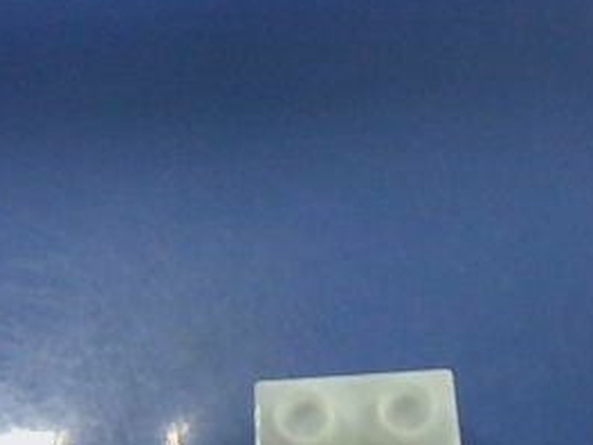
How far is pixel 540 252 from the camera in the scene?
0.20 meters

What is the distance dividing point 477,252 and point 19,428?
0.298 feet

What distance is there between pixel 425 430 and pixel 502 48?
9.8 centimetres

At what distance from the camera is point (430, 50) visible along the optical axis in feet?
0.74

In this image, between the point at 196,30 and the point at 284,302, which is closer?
the point at 284,302

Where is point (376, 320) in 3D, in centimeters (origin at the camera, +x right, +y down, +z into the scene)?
(1.5, 1.8, 19.3)

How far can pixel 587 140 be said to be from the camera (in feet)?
0.69

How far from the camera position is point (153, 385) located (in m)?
0.19

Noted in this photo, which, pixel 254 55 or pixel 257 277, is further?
pixel 254 55

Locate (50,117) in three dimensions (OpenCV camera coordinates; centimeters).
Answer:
(-5.1, -2.2, 22.4)

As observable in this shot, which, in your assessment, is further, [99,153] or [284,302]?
[99,153]

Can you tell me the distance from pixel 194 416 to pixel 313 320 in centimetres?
2.8

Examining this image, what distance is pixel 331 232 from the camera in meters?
0.20

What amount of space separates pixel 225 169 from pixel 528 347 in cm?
7.0

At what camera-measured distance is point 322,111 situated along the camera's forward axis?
0.721 feet

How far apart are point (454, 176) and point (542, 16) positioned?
46 mm

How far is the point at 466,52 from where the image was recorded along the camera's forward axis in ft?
0.74

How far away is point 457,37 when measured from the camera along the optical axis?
0.23 metres

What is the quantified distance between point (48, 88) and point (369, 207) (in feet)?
0.25

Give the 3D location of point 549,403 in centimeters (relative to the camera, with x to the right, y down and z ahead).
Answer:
(4.5, 3.2, 18.2)

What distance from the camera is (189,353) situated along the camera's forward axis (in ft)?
0.63
